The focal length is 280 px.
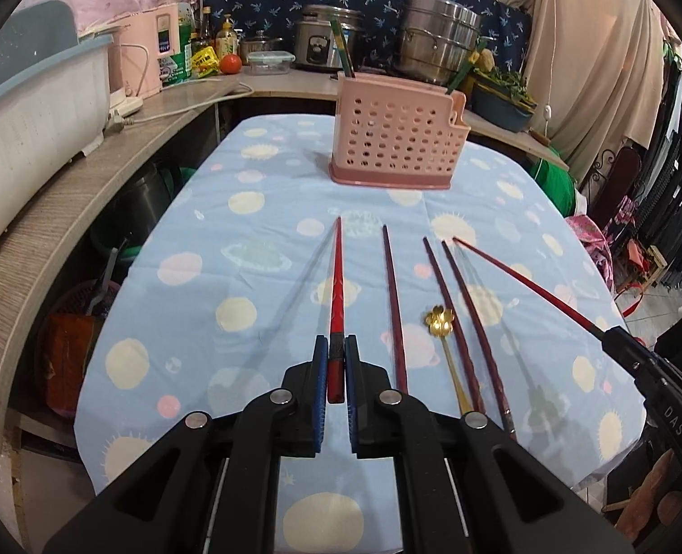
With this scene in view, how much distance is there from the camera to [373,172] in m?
0.352

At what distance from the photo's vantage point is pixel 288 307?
9.00 inches

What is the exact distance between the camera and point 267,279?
244 mm

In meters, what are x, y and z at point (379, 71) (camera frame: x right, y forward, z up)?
(0.165, 0.913, 0.851)

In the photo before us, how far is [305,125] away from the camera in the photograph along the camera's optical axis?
0.491 metres

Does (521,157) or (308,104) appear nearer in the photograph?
(308,104)

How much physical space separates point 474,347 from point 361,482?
0.149m

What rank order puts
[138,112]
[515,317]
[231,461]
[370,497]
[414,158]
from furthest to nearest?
1. [138,112]
2. [414,158]
3. [515,317]
4. [370,497]
5. [231,461]

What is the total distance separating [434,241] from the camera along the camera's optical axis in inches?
11.98

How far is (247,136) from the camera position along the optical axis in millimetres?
437

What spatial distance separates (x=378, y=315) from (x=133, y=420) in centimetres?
22.2

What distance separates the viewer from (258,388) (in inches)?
7.16

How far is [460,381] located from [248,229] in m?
0.253

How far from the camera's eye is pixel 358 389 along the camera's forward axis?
0.266 feet

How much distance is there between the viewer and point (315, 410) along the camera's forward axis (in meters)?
0.071

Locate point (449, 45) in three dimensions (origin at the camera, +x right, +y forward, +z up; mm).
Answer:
(337, 574, 703)

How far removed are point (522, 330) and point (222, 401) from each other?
11.12 inches

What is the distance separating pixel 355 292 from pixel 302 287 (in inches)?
1.84

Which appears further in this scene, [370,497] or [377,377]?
[370,497]

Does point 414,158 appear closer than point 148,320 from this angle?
No

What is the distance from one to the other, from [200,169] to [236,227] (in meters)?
0.166

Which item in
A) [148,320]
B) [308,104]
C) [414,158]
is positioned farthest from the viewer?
[308,104]

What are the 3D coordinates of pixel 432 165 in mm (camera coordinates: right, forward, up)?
(129, 351, 156)
